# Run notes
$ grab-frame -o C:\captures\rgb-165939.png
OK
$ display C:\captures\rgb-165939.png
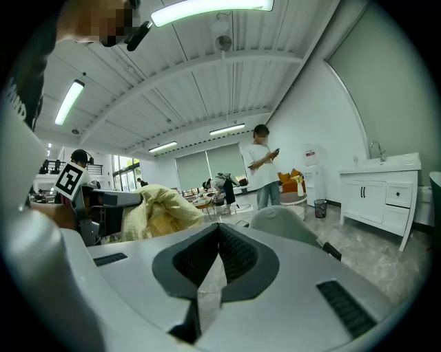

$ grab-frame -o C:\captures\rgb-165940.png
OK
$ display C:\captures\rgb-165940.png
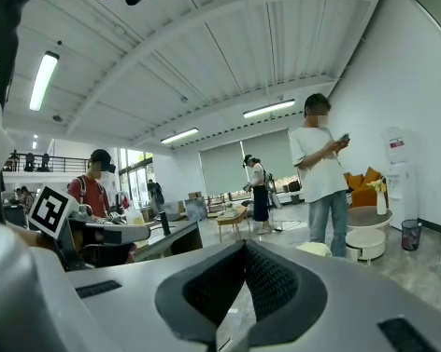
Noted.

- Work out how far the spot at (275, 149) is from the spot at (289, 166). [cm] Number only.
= 69
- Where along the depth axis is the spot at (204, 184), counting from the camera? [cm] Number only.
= 491
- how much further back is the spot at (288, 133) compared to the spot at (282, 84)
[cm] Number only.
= 161
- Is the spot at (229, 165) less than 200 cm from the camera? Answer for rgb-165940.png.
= nope
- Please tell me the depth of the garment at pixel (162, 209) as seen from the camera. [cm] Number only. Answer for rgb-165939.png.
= 21
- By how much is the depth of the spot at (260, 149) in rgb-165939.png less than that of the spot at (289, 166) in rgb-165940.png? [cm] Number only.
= 258
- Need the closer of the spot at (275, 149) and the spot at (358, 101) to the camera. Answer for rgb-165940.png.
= spot at (358, 101)
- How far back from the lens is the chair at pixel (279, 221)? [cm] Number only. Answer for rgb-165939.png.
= 53
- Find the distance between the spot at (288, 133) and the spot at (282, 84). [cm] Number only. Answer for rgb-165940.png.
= 191
